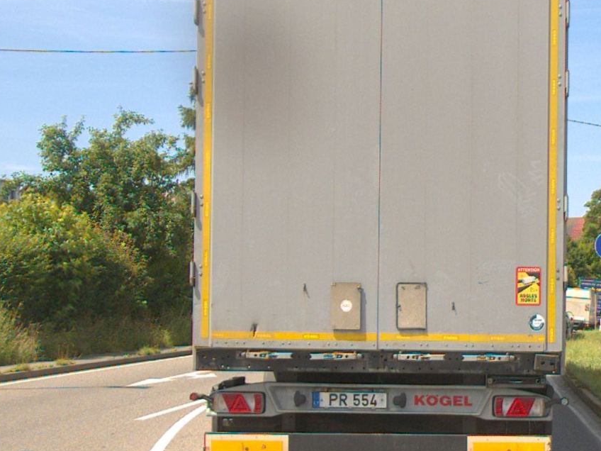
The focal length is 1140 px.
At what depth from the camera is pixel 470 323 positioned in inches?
308

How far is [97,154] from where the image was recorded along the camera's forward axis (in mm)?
33608

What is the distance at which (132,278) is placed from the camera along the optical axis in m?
29.8

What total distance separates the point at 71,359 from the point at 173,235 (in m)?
9.95

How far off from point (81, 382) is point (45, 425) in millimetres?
6342

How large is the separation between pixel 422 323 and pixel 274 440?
1282 millimetres

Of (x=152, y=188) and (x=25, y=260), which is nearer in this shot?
(x=25, y=260)

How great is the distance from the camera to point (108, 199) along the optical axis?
106ft

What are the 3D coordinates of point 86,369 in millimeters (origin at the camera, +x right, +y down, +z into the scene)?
(-4166, 2708, 23141)

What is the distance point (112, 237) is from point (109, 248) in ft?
10.6

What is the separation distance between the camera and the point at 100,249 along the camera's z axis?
2861 centimetres

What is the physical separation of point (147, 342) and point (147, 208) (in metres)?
4.10

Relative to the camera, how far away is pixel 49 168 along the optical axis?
3290 cm

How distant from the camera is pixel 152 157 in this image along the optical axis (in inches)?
1311

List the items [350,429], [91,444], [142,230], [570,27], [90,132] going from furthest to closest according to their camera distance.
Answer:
[90,132], [142,230], [91,444], [350,429], [570,27]

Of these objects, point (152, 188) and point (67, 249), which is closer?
point (67, 249)

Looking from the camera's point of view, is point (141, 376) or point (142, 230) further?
point (142, 230)

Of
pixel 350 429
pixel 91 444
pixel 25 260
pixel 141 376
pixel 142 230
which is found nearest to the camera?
pixel 350 429

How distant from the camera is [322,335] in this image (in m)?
7.73

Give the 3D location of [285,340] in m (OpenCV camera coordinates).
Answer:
(-0.10, 0.73, 7.78)

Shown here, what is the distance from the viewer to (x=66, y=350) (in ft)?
83.7

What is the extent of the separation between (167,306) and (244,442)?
2704 centimetres

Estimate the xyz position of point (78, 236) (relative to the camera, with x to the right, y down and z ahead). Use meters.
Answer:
(-4.99, 0.26, 26.91)
